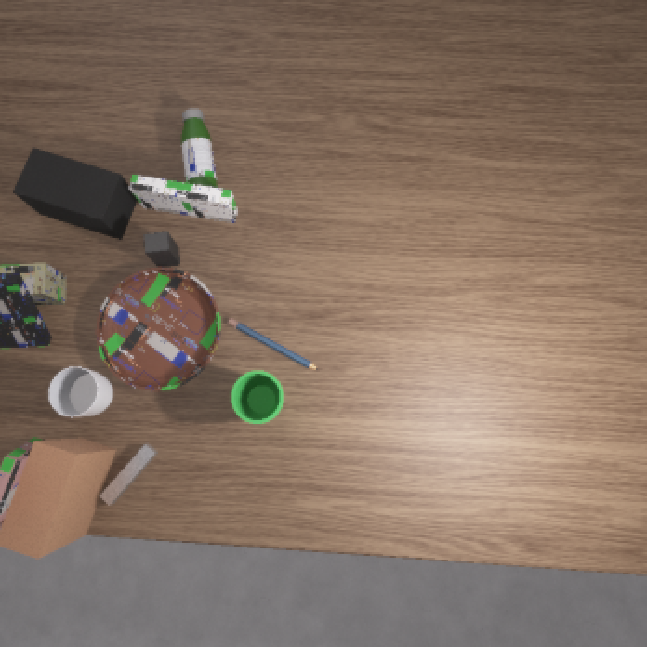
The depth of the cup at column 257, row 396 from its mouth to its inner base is 76 millimetres.
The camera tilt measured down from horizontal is 81°.
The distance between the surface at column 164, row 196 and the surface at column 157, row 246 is 73 millimetres.
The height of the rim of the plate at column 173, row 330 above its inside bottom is 19 millimetres.
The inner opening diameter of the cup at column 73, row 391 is 59 millimetres.
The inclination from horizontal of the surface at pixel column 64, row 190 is 0°.
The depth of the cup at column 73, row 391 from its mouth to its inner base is 63 millimetres.
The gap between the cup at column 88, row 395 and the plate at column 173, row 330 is 12 millimetres.
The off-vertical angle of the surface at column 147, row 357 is 90°.
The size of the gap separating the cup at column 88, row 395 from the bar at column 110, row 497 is 73 millimetres.
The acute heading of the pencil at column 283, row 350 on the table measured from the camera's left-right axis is 28°.
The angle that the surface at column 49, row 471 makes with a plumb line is 90°.
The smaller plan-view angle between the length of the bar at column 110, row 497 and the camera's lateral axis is 50°.
